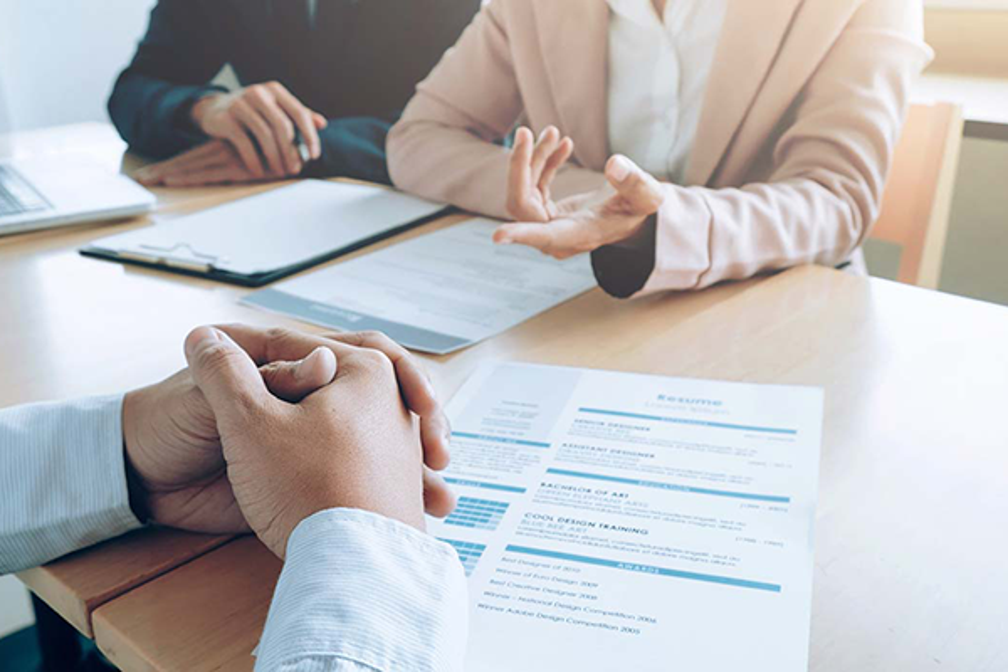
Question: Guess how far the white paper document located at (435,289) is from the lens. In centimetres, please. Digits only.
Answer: 111.9

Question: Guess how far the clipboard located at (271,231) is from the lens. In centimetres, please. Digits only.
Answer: 127.0

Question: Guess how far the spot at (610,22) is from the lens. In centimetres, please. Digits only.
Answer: 135.7

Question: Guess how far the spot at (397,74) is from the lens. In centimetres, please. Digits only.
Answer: 186.5

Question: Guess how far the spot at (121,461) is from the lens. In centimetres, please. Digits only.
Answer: 82.8

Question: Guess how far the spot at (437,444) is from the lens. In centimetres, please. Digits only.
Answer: 83.0

